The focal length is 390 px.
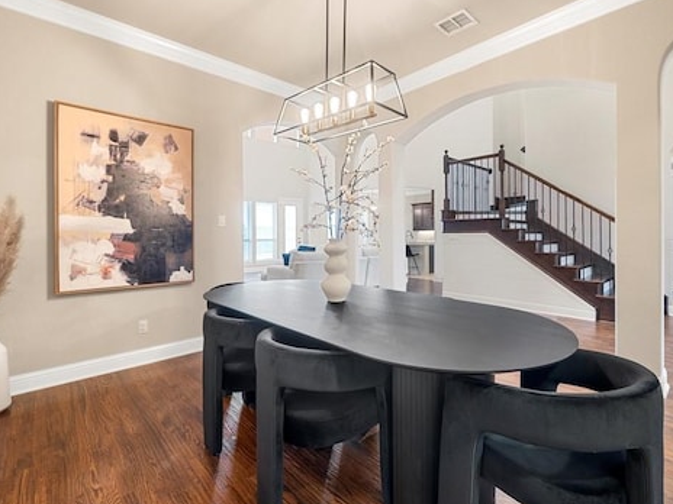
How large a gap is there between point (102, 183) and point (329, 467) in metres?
2.77

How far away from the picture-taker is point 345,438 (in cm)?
170

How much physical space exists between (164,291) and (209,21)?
93.9 inches

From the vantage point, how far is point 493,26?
3.05 metres

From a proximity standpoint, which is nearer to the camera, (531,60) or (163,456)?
(163,456)

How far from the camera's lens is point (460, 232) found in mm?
6443

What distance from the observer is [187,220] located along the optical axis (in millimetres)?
3757

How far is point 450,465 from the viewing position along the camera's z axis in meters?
1.26

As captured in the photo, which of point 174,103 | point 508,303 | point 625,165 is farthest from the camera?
point 508,303

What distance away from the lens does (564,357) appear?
1252mm

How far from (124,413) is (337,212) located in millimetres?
1889

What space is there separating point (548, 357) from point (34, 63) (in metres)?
3.82

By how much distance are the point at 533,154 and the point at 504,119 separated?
1003 mm

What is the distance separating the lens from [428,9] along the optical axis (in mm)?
2871

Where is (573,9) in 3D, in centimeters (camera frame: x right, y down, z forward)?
(182, -186, 274)

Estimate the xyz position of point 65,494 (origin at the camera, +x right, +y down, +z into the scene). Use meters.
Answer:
(-1.19, 1.07, 1.88)

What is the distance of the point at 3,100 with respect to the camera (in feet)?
9.44

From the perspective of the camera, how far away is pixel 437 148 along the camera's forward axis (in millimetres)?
9004

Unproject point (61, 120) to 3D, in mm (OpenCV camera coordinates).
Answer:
(-2063, -1004, 3056)

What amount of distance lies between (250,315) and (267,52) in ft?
9.27

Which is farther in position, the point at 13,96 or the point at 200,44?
the point at 200,44

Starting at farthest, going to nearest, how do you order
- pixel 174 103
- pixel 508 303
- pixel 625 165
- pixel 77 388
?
pixel 508 303
pixel 174 103
pixel 77 388
pixel 625 165

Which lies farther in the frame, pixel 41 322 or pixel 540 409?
pixel 41 322
